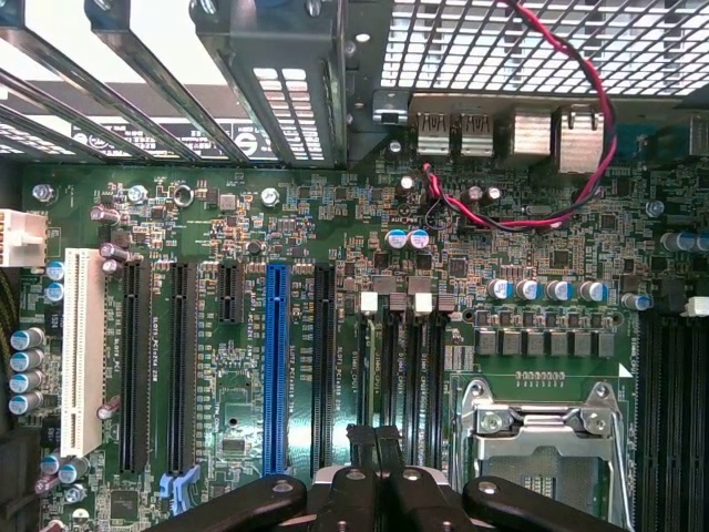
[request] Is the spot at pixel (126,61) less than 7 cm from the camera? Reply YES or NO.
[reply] NO
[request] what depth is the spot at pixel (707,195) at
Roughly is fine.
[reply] 20 cm
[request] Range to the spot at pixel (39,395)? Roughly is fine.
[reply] 19 cm
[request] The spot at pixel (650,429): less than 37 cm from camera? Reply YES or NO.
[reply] YES
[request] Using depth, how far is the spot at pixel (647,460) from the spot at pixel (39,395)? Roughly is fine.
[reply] 27 cm
